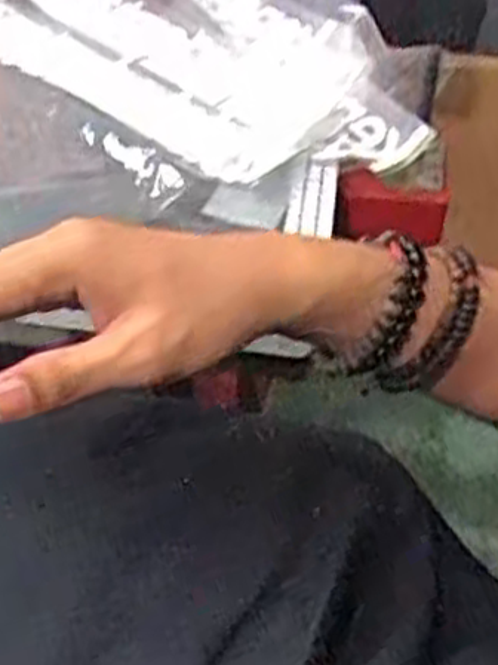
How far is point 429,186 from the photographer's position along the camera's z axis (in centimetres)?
69.0

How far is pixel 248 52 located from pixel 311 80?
73 millimetres

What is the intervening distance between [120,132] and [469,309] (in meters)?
0.329

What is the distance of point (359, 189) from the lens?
2.157 feet

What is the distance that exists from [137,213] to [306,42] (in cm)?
23.0

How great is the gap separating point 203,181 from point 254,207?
43mm

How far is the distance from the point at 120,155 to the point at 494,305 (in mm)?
307

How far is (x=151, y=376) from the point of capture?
385mm

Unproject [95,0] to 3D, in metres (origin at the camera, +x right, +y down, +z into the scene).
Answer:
(-0.125, -0.268, 0.824)

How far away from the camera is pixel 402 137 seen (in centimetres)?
67.0

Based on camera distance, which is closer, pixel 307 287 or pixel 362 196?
pixel 307 287

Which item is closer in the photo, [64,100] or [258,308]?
[258,308]

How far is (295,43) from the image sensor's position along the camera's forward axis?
2.542ft

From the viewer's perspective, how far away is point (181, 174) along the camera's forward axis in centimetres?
65.1

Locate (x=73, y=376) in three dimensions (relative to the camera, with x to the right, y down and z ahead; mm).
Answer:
(-66, 16, 371)

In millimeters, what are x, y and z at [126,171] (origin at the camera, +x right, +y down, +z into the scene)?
(-80, -105, 654)

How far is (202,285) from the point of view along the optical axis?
0.395 m

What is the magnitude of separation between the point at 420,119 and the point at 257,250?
0.292m

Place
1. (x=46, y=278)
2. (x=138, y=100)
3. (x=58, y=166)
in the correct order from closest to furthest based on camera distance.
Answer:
(x=46, y=278) → (x=58, y=166) → (x=138, y=100)

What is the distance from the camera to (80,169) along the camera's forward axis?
2.144 ft

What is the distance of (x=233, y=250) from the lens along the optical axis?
0.416m

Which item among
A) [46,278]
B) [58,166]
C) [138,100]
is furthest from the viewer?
[138,100]
